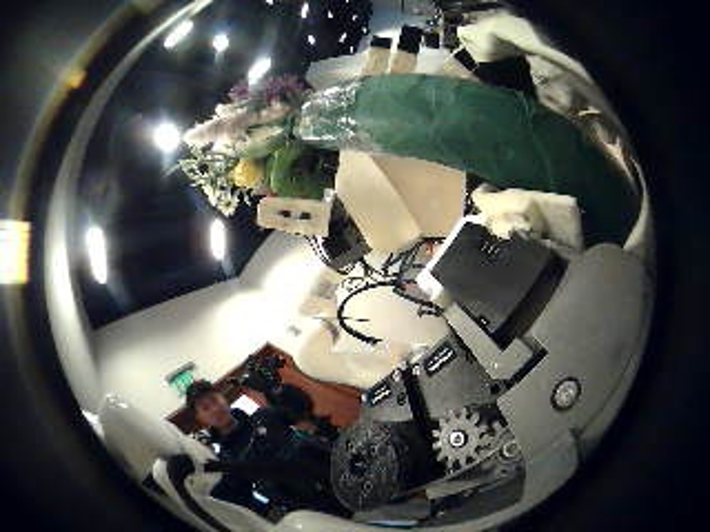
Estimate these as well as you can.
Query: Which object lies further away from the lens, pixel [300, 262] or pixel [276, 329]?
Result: Pixel [300, 262].
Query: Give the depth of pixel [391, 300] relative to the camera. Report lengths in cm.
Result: 238 cm or so.
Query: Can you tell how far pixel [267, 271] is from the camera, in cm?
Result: Pixel [267, 271] sits about 261 cm away.
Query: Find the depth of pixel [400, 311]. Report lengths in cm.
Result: The depth is 229 cm.
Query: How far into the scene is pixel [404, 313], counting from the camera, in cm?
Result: Its depth is about 227 cm.
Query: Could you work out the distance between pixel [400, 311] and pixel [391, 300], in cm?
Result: roughly 20 cm
